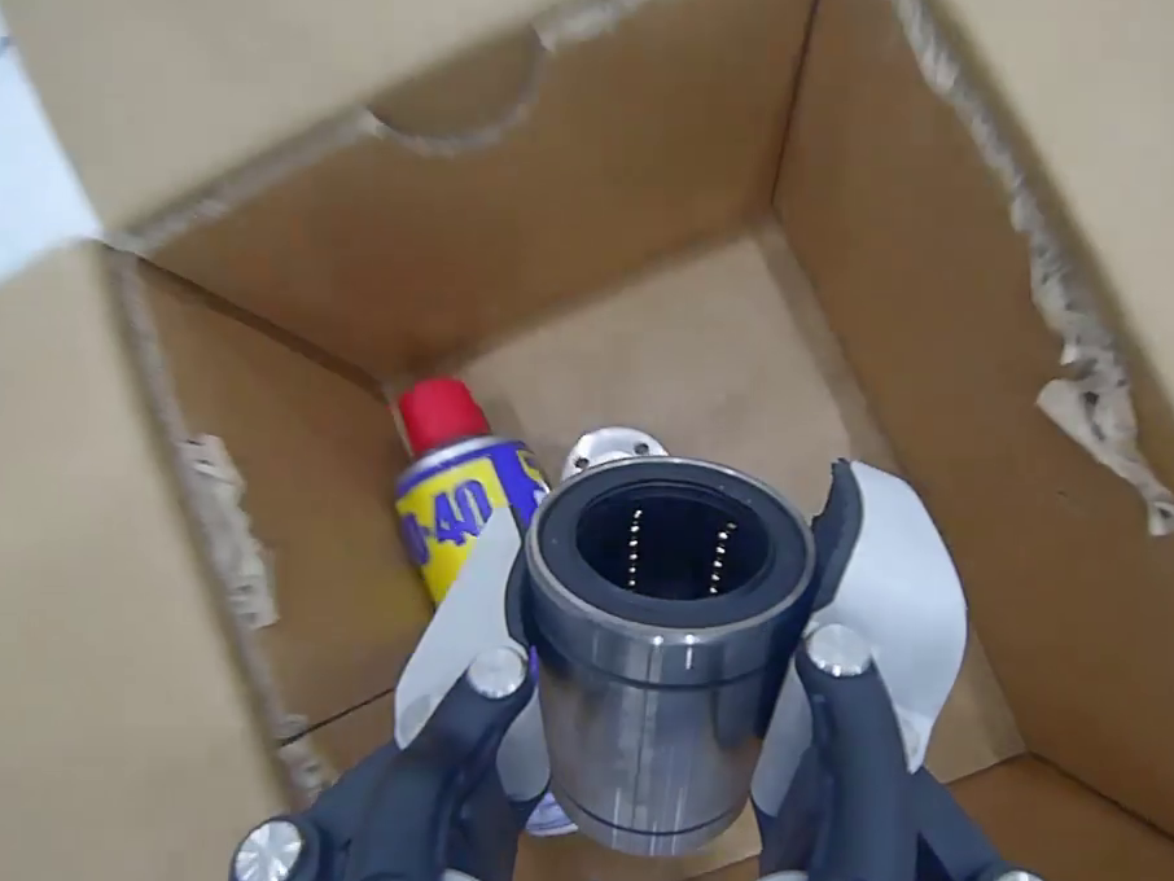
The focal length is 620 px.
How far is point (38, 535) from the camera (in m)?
0.157
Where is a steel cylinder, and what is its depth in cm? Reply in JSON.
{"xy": [664, 696], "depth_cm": 9.7}
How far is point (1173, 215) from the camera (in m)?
0.126
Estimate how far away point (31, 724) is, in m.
0.154
